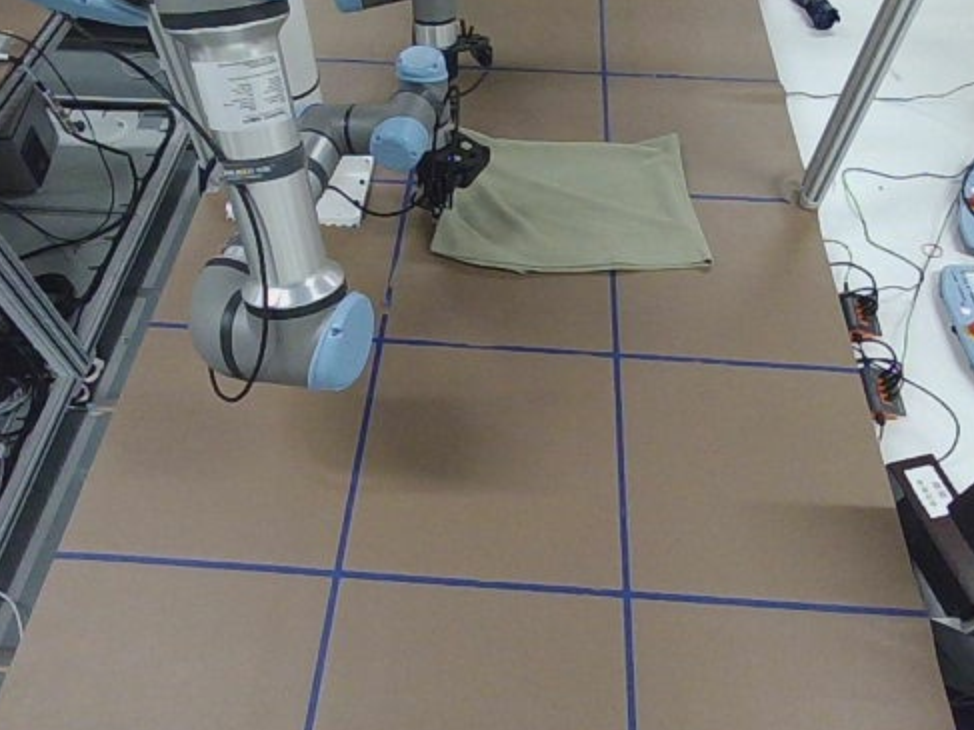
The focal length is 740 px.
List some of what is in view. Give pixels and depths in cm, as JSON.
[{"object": "orange black electronics board", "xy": [883, 381], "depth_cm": 128.0}, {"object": "black box under rack", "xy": [15, 163], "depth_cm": 240.4}]
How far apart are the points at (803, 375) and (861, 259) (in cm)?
44.1
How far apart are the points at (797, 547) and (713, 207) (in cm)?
69.6
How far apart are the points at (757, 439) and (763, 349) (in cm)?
18.1
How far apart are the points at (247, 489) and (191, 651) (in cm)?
23.3
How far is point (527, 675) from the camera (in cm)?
94.7
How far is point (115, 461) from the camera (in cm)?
111.8
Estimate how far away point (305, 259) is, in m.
0.79
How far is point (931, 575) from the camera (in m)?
1.11
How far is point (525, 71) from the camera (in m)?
1.70
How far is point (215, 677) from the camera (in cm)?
94.4
